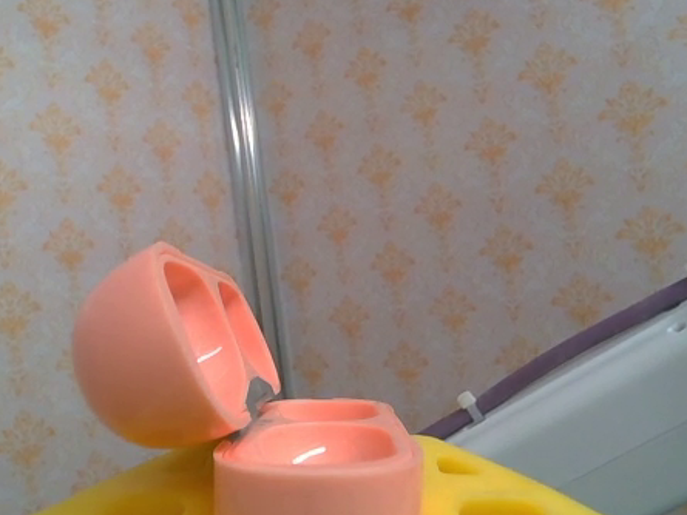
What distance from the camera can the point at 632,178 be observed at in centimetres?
60.6

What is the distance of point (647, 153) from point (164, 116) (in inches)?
21.38

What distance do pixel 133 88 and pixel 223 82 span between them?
0.154m

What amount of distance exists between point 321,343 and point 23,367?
0.370 meters

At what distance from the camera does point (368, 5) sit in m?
0.742

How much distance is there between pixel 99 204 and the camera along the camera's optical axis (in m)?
0.653

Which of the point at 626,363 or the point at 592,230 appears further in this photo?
the point at 592,230

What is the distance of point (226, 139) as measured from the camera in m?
0.832

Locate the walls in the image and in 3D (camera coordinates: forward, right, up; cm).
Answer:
[522,60], at (65.1, 19.0, 21.0)

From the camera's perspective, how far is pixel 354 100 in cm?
76.2

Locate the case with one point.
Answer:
(314,506)

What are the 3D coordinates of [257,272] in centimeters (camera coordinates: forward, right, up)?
(82.3, -11.8, -2.0)

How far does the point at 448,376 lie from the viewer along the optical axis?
721 millimetres

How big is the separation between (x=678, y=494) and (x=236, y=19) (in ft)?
2.622

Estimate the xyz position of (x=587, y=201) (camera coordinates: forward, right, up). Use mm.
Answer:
(629, 248, 58)

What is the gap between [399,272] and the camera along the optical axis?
74.5cm

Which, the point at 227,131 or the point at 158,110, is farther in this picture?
the point at 227,131

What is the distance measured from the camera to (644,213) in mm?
603

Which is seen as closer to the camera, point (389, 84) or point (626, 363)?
point (626, 363)
